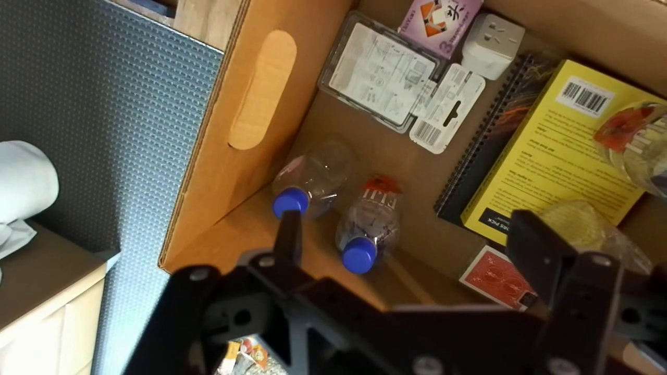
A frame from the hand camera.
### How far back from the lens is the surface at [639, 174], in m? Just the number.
0.309

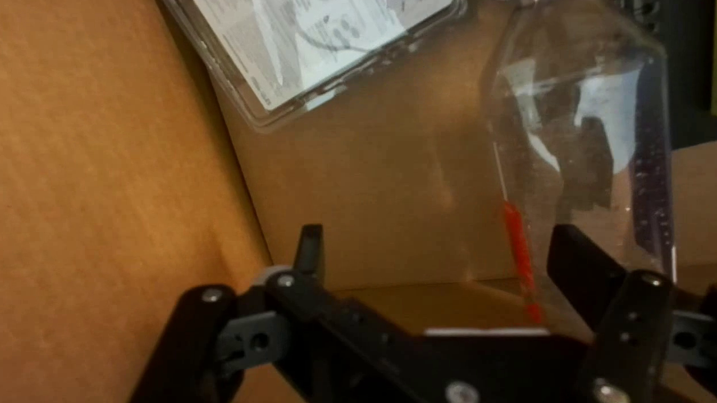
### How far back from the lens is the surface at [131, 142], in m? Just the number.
0.175

